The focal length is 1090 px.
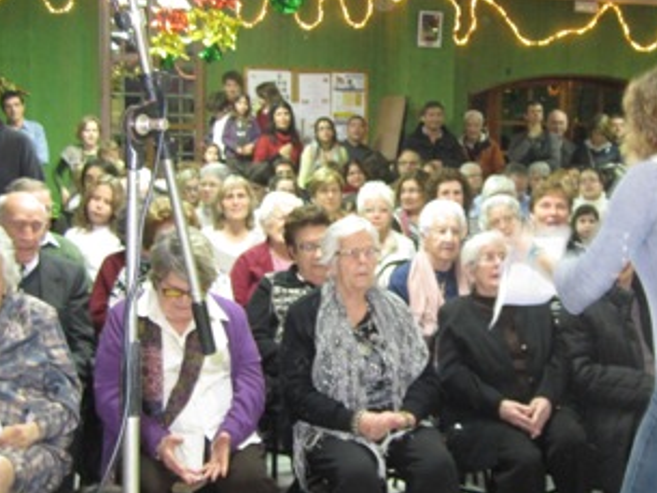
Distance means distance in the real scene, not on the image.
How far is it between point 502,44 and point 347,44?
1550 millimetres

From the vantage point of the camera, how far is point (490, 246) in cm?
329

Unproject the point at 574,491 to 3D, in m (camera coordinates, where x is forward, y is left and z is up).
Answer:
(3.17, -0.73, -0.73)

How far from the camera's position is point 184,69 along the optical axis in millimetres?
9912

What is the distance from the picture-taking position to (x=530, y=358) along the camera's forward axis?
326 cm

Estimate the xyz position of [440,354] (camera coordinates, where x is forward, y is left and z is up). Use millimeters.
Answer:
(3283, -341, -327)

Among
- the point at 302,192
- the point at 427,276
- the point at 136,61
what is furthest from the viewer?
the point at 302,192

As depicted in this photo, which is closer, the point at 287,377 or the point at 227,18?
the point at 287,377

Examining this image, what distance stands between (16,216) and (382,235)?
1.53 meters

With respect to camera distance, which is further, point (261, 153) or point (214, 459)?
point (261, 153)

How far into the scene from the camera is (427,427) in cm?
319

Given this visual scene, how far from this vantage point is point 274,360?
3539 millimetres

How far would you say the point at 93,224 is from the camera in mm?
4766

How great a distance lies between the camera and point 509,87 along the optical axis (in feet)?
35.3

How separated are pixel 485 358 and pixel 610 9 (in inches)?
330

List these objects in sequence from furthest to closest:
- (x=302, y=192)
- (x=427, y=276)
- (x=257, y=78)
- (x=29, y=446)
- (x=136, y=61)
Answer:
1. (x=257, y=78)
2. (x=302, y=192)
3. (x=427, y=276)
4. (x=29, y=446)
5. (x=136, y=61)

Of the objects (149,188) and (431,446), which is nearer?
(149,188)

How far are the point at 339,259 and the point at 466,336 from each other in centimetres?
45

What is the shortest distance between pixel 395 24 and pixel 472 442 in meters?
7.35

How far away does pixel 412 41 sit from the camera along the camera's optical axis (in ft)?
32.0

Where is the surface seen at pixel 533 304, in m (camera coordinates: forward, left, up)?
(3.24, -0.62, -0.18)

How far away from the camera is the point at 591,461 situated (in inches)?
127

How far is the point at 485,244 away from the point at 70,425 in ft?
4.29
